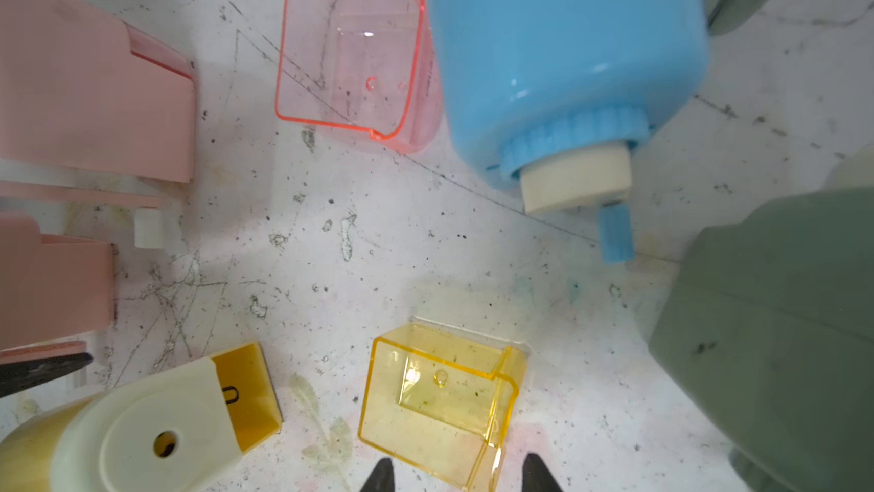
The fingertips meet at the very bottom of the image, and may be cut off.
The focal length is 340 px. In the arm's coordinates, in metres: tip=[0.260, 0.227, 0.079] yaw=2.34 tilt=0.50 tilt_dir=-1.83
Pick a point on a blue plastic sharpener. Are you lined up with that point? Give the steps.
Blue plastic sharpener: pixel (563, 70)
Going straight down, the gripper lands at: (494, 393)
Offset right in the picture ≈ 0.026 m
Offset up in the picture ≈ 0.087 m
Picture right, in the arm's axes = (cos(yaw), sin(yaw)) = (cos(2.34), sin(2.34)) = (-0.696, 0.718)
Picture up, in the arm's axes = (-sin(yaw), cos(yaw)) = (-0.718, -0.696)
Move = offset right × picture right + offset up × picture up = 0.026 × (-0.696, 0.718) + 0.087 × (-0.718, -0.696) = (-0.081, -0.042) m
New position = tip + move = (0.260, 0.227) + (-0.081, -0.042) = (0.179, 0.185) m
Length of the move = √((-0.081)² + (-0.042)²) = 0.091 m
Lined up (within 0.02 m)? 0.091 ≥ 0.02, so no
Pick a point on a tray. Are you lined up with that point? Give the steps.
Tray: pixel (435, 410)
Going straight down, the gripper lands at: (494, 393)
Offset right in the picture ≈ -0.029 m
Offset up in the picture ≈ -0.011 m
Picture right, in the arm's axes = (cos(yaw), sin(yaw)) = (cos(2.34), sin(2.34)) = (-0.696, 0.718)
Picture up, in the arm's axes = (-sin(yaw), cos(yaw)) = (-0.718, -0.696)
Move = offset right × picture right + offset up × picture up = -0.029 × (-0.696, 0.718) + (-0.011) × (-0.718, -0.696) = (0.028, -0.013) m
New position = tip + move = (0.260, 0.227) + (0.028, -0.013) = (0.288, 0.214) m
Length of the move = √(0.028² + (-0.013)²) = 0.031 m
Lined up (within 0.02 m)? 0.031 ≥ 0.02, so no
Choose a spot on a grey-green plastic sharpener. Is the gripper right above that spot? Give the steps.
Grey-green plastic sharpener: pixel (819, 352)
Going straight down, the gripper lands at: (494, 393)
Offset right in the picture ≈ 0.073 m
Offset up in the picture ≈ 0.039 m
Picture right, in the arm's axes = (cos(yaw), sin(yaw)) = (cos(2.34), sin(2.34)) = (-0.696, 0.718)
Picture up, in the arm's axes = (-sin(yaw), cos(yaw)) = (-0.718, -0.696)
Move = offset right × picture right + offset up × picture up = 0.073 × (-0.696, 0.718) + 0.039 × (-0.718, -0.696) = (-0.079, 0.025) m
New position = tip + move = (0.260, 0.227) + (-0.079, 0.025) = (0.181, 0.252) m
Length of the move = √((-0.079)² + 0.025²) = 0.083 m
Lined up (within 0.02 m)? 0.083 ≥ 0.02, so no
